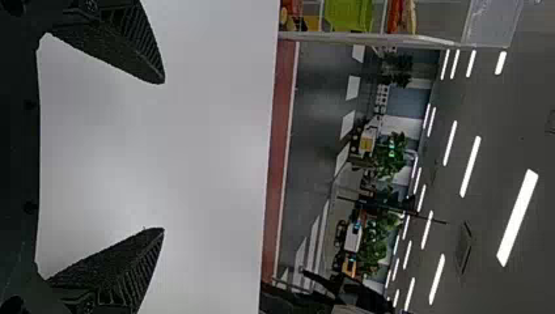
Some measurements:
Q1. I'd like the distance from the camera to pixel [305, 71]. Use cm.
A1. 349.7 cm or so.

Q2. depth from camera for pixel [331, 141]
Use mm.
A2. About 5527 mm.

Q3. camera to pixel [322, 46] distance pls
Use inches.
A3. The camera is 155.2 in from pixel [322, 46].

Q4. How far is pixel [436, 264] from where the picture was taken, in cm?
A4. Pixel [436, 264] sits about 608.2 cm away.

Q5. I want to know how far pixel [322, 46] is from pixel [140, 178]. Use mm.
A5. approx 4041 mm

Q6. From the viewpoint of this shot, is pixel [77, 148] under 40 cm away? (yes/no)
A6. yes

